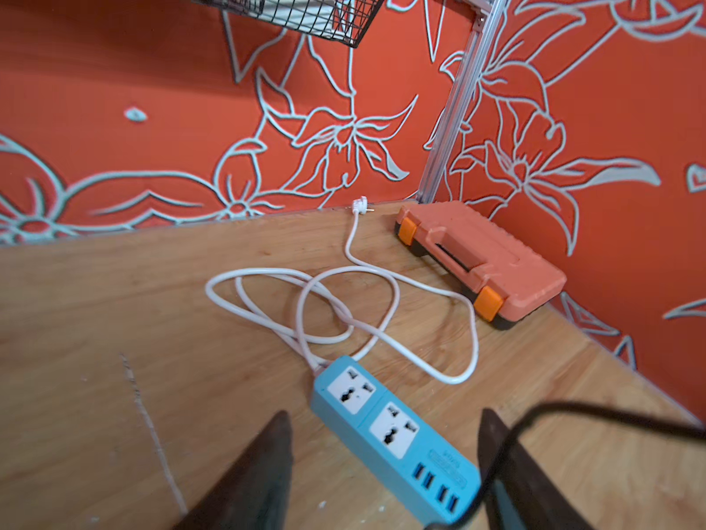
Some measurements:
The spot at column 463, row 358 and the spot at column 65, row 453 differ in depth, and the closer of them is the spot at column 65, row 453.
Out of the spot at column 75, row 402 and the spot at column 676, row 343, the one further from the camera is the spot at column 676, row 343.
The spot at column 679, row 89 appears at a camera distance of 37cm.
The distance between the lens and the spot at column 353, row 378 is 29cm.
